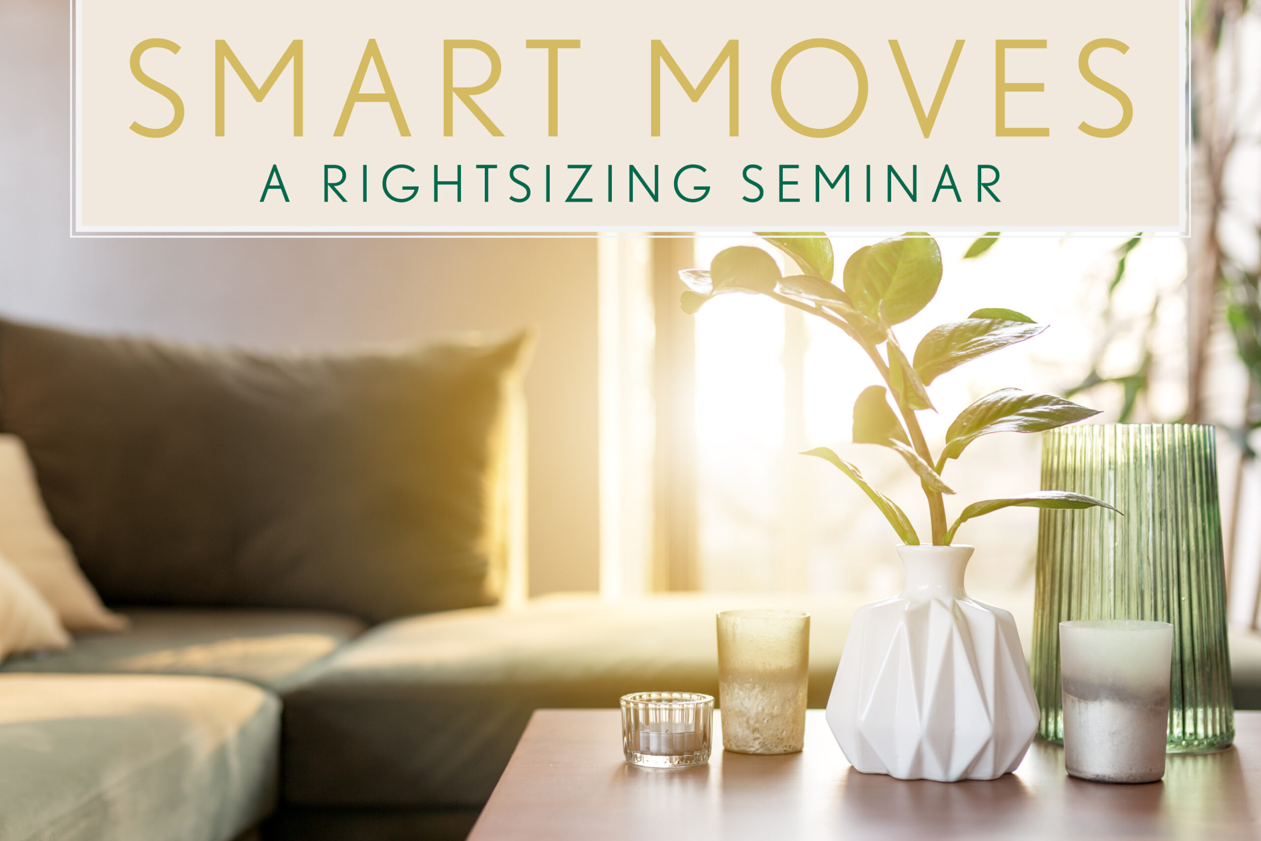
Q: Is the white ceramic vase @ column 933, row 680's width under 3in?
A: no
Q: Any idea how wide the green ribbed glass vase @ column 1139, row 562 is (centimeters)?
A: Close to 12.3cm.
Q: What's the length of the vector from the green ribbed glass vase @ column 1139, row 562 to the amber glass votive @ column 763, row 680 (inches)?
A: 10.3in or so.
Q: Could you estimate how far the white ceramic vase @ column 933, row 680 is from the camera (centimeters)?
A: 94.2cm or so.
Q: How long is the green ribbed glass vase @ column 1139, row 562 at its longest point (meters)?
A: Approximately 0.222m.
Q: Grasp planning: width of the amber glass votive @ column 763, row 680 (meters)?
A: Best guess: 0.060m.
